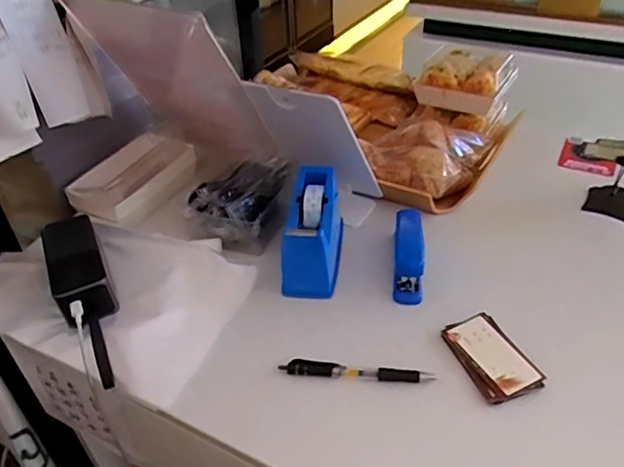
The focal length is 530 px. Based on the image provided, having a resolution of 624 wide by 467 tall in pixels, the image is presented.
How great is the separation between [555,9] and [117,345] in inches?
73.20

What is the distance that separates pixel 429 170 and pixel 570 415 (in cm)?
31.4

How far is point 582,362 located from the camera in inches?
22.29

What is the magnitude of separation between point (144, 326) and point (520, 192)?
0.481m

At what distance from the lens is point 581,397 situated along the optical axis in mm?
564

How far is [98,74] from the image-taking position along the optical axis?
27.39 inches

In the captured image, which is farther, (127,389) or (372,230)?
(372,230)

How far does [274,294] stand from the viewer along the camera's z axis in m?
0.588

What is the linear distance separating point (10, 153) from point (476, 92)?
0.582 meters

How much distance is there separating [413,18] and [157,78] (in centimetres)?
163.6

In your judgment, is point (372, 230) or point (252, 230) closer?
point (252, 230)

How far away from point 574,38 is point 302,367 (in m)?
1.815

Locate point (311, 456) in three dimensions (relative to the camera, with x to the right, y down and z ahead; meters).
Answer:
(0.000, 0.211, 0.502)

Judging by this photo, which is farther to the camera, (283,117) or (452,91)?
(452,91)

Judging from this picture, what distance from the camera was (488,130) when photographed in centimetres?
77.1

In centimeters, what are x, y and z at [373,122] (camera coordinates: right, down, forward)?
(10.0, -18.0, 86.5)

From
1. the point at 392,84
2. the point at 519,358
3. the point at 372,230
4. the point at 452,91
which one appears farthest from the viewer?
the point at 392,84

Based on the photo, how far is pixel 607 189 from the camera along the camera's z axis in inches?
27.98

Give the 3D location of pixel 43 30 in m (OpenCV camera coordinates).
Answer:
(-0.275, -0.208, 0.547)

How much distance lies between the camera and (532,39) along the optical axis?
1866 mm

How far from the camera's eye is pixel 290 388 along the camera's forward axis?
49.9 cm

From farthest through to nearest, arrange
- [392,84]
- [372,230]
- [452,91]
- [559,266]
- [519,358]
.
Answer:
1. [392,84]
2. [452,91]
3. [372,230]
4. [559,266]
5. [519,358]

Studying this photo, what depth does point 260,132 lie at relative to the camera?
2.179ft
